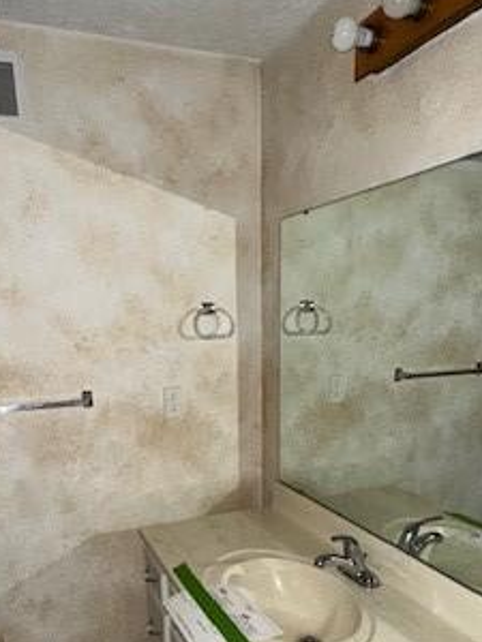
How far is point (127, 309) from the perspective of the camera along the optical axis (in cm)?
202

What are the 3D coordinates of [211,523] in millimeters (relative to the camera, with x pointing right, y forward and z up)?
(-113, 1928, -772)

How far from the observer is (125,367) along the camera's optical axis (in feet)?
6.58

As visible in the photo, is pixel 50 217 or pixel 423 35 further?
pixel 50 217

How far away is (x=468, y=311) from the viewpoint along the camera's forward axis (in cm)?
146

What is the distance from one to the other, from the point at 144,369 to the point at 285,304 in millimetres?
577

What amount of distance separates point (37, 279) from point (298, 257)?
90cm

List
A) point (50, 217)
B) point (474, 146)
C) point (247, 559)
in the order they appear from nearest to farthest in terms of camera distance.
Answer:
point (474, 146) → point (247, 559) → point (50, 217)

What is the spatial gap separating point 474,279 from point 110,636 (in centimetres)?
183

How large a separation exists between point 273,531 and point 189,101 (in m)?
1.55

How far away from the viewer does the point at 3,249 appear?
6.10 ft

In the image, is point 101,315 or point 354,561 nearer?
point 354,561

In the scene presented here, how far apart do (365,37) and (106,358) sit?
120 centimetres

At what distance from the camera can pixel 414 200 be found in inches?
62.1

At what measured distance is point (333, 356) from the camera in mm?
1920

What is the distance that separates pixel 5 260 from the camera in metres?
1.86

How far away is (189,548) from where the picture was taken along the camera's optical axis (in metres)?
1.69

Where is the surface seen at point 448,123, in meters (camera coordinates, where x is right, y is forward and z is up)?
(0.46, 1.41, 0.41)

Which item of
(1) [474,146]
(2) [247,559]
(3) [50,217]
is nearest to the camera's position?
(1) [474,146]

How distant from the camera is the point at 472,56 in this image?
1357 mm

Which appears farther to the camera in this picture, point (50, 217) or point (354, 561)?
point (50, 217)

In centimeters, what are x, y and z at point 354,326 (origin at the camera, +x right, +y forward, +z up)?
(37, 184, -5)

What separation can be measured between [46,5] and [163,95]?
16.9 inches
